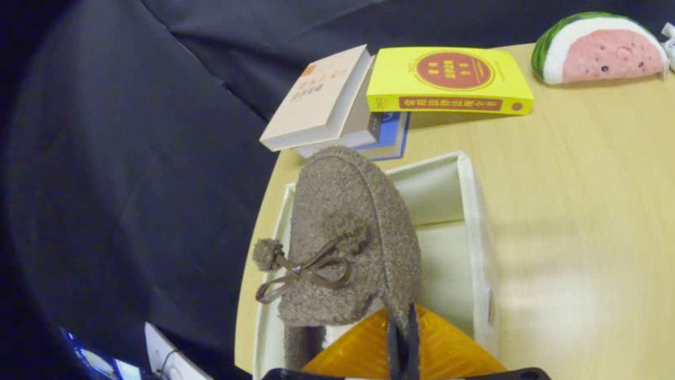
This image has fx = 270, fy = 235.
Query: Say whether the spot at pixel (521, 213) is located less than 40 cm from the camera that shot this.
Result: Yes
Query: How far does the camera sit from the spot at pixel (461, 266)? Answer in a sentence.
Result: Relative to the camera, the spot at pixel (461, 266) sits at a depth of 27.9 cm.
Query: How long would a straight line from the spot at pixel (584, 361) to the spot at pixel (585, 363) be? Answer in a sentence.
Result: distance from the spot at pixel (584, 361) to the spot at pixel (585, 363) is roughly 0.4 cm
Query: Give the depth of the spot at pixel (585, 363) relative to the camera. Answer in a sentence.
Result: The spot at pixel (585, 363) appears at a camera distance of 13.1 cm.
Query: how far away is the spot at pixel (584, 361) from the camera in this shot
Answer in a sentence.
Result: From the look of it, the spot at pixel (584, 361) is 13.4 cm from the camera.
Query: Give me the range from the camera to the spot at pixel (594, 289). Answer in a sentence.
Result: Relative to the camera, the spot at pixel (594, 289) sits at a depth of 17.5 cm.
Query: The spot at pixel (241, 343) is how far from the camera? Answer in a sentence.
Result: Relative to the camera, the spot at pixel (241, 343) sits at a depth of 41.8 cm.
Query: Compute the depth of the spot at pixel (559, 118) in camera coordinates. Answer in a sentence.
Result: Seen from the camera, the spot at pixel (559, 118) lies at a depth of 31.4 cm.
